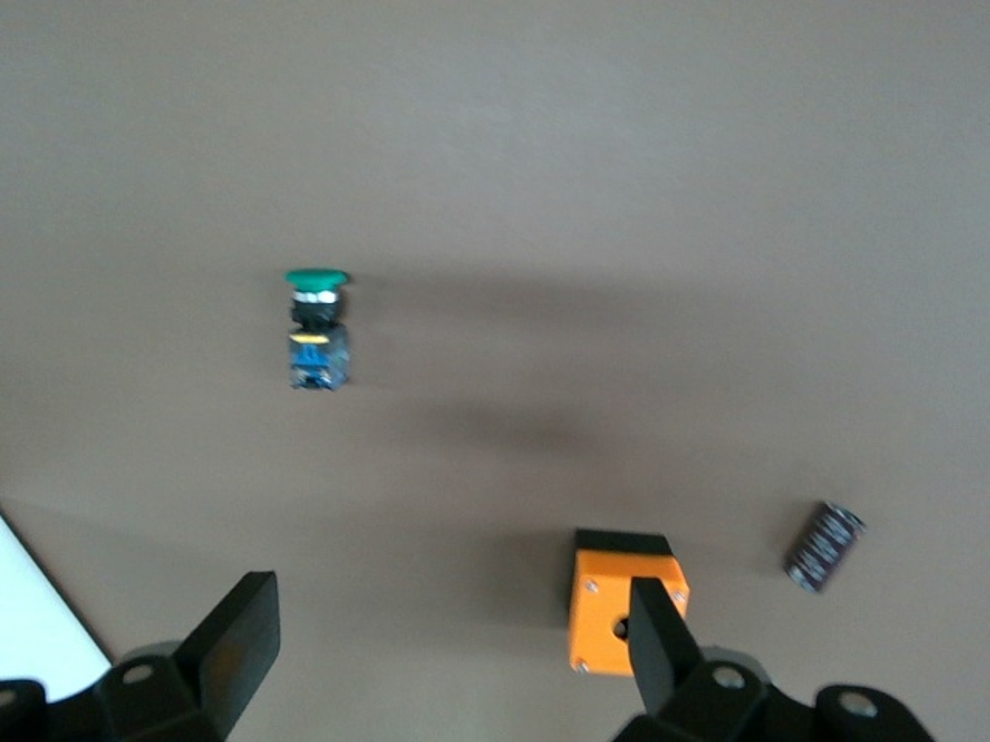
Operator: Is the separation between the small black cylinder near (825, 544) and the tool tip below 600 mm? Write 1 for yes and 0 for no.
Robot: 1
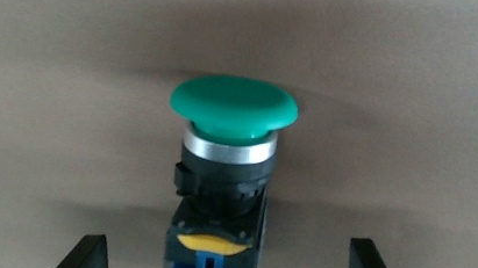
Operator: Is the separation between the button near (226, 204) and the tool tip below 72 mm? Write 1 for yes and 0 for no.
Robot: 1
